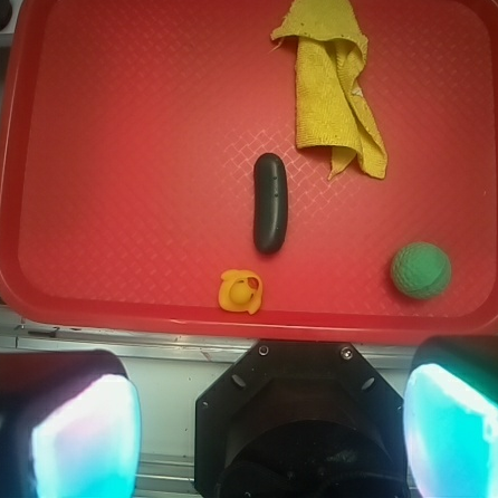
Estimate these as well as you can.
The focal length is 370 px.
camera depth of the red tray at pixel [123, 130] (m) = 0.291
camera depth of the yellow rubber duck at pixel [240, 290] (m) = 0.264
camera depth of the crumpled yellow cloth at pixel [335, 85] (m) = 0.270
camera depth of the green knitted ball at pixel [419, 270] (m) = 0.247
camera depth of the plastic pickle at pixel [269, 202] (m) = 0.266
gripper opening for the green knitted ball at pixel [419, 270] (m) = 0.040
